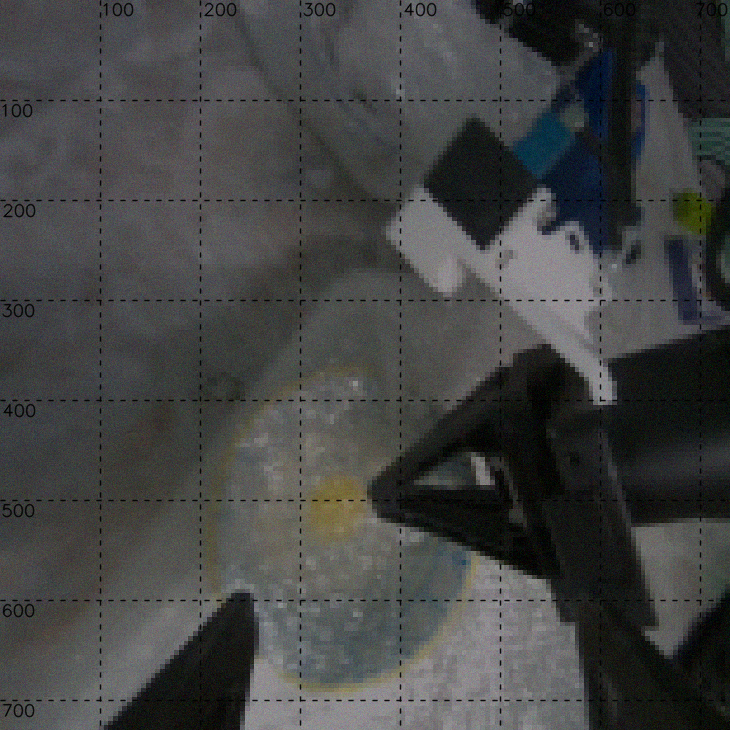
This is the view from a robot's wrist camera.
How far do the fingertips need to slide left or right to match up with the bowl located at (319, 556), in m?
0.041 m left, approximately.
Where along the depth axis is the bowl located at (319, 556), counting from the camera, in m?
0.174 m, roughly.
